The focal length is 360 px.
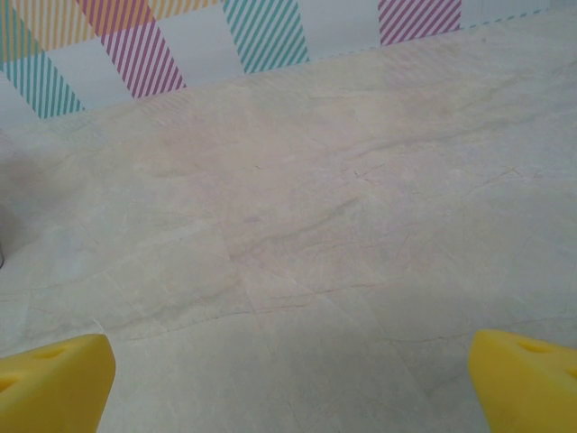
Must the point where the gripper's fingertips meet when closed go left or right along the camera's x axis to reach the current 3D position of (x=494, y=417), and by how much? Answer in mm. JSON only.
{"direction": "right", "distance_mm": 49}

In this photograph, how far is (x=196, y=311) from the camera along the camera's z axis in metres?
0.213

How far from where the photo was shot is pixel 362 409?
15.5 centimetres

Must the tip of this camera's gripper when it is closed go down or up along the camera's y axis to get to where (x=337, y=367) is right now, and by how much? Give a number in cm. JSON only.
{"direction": "down", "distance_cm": 3.7}

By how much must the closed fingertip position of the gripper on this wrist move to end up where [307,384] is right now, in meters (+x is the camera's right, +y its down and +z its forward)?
(0.010, 0.044, 0.075)

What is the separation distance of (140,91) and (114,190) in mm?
233

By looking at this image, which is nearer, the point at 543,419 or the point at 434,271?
the point at 543,419

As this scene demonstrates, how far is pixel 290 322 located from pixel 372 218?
8.6 centimetres

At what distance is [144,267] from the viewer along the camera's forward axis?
25.1 centimetres

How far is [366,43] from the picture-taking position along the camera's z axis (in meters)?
0.426

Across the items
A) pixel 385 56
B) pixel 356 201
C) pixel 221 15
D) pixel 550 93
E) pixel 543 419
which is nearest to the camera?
pixel 543 419

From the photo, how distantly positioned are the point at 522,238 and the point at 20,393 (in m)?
0.220

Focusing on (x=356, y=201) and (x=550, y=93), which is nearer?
(x=356, y=201)

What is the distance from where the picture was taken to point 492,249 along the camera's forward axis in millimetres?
191

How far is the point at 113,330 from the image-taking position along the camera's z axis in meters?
0.220

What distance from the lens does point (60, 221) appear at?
321 millimetres

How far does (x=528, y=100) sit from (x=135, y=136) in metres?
0.382

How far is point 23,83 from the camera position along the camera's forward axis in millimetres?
516

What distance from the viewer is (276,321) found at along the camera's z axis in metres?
0.195

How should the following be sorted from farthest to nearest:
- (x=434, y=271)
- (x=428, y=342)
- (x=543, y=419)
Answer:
(x=434, y=271) > (x=428, y=342) > (x=543, y=419)

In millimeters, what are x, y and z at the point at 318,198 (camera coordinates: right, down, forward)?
(25, -14, 255)

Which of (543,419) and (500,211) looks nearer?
(543,419)

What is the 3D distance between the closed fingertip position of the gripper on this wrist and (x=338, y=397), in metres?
0.086

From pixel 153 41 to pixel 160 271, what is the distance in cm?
34.4

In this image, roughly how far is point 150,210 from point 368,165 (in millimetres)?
181

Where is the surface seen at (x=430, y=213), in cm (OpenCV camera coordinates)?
(9.1, -0.3, 22.0)

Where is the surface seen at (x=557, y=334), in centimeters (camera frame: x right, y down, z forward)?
(12.1, 5.1, 15.5)
